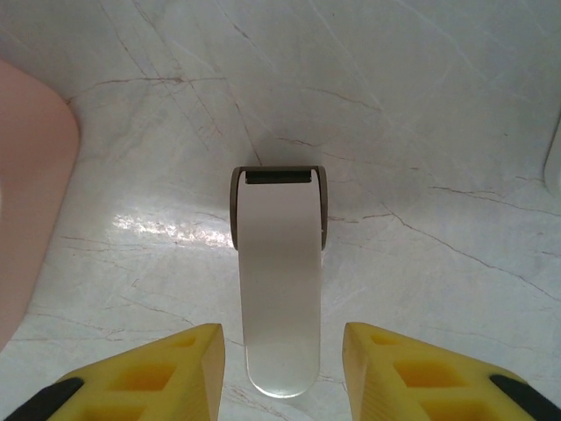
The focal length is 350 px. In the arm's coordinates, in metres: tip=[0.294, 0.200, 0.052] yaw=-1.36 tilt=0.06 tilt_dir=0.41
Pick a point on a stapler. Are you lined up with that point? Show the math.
Stapler: pixel (276, 289)
Where the gripper would land: (281, 334)
Gap right in the image ≈ -0.001 m
Gap up in the image ≈ 0.014 m
Image right, in the arm's axes = (cos(yaw), sin(yaw)) = (cos(-1.36), sin(-1.36)) = (0.209, -0.978)
Image up, in the arm's axes = (-sin(yaw), cos(yaw)) = (0.978, 0.209)
Move = gap right × image right + gap up × image up = -0.001 × (0.209, -0.978) + 0.014 × (0.978, 0.209) = (0.013, 0.004) m
New position = tip + move = (0.294, 0.200) + (0.013, 0.004) = (0.307, 0.204) m
Distance to move = √(0.013² + 0.004²) = 0.014 m
Lined up (within 0.02 m)? 0.014 < 0.02, so yes
